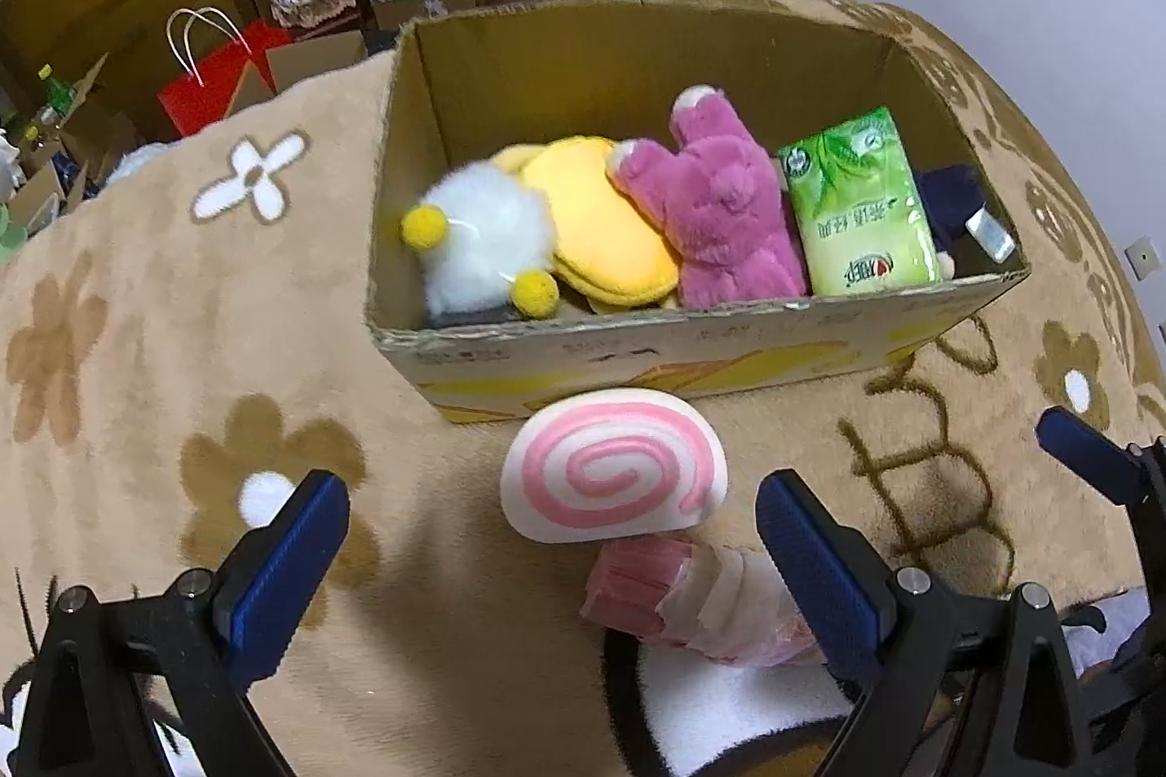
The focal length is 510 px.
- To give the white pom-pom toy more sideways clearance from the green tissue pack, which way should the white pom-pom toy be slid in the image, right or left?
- Left.
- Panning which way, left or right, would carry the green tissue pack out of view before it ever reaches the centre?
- Left.
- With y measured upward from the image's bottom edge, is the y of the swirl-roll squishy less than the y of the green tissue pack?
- Yes.
